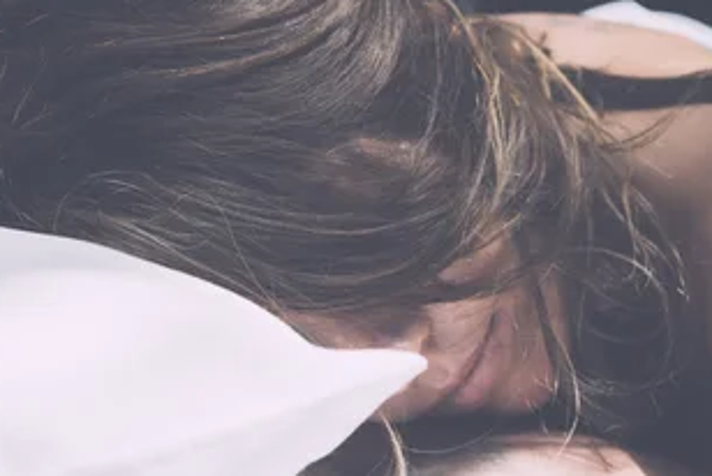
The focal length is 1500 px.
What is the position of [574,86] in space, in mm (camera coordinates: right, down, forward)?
(165, -115, 1146)

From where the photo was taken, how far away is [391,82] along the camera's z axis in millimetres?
900

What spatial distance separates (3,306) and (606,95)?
25.1 inches

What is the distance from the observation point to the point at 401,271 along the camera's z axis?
86 centimetres

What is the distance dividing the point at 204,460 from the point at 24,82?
0.37 m

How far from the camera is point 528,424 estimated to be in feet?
3.27

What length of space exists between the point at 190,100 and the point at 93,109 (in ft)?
0.19

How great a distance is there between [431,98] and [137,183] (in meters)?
0.19

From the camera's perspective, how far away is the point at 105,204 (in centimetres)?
84

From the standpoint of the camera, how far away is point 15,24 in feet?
3.05

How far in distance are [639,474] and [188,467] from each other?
0.41 metres

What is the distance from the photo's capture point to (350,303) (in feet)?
2.80

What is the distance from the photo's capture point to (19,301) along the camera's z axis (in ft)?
2.01

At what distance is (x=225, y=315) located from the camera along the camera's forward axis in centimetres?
64

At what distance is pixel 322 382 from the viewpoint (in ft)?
2.02

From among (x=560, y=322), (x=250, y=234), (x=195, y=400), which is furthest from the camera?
(x=560, y=322)

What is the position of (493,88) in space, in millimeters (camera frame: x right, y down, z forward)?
(88, -96, 973)

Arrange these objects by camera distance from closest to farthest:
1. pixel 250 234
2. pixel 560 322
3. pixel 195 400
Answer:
pixel 195 400 → pixel 250 234 → pixel 560 322

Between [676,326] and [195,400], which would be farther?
[676,326]

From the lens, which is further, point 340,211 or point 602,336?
point 602,336

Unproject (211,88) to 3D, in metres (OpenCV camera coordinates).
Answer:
(-0.08, -0.08, 0.85)

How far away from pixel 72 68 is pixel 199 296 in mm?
270
